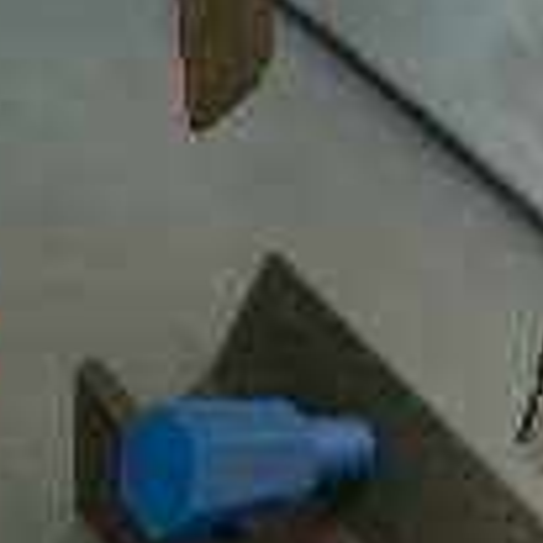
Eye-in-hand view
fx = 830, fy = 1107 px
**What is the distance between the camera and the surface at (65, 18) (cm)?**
around 40.8 cm

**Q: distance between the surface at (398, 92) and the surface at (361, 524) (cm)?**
around 20.8 cm

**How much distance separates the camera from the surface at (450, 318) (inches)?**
around 13.4 in

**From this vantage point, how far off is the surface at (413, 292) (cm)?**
around 34.5 cm

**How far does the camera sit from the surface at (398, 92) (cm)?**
around 42.0 cm

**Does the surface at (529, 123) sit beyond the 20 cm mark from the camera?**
yes

